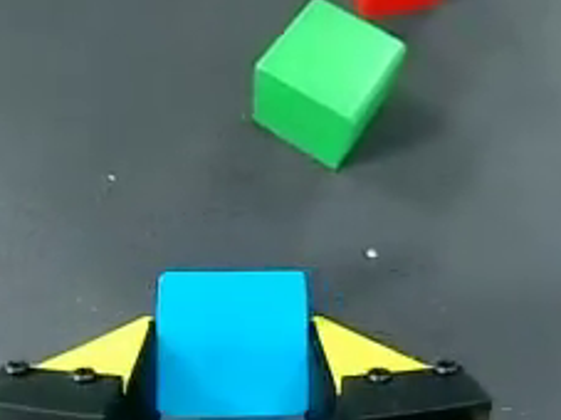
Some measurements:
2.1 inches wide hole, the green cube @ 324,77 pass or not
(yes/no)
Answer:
Yes.
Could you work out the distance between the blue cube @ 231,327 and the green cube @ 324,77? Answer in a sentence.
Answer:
The blue cube @ 231,327 and the green cube @ 324,77 are 2.6 inches apart.
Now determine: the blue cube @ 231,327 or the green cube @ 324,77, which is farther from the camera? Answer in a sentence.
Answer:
Of the blue cube @ 231,327 and the green cube @ 324,77, the one sitting further away is the green cube.
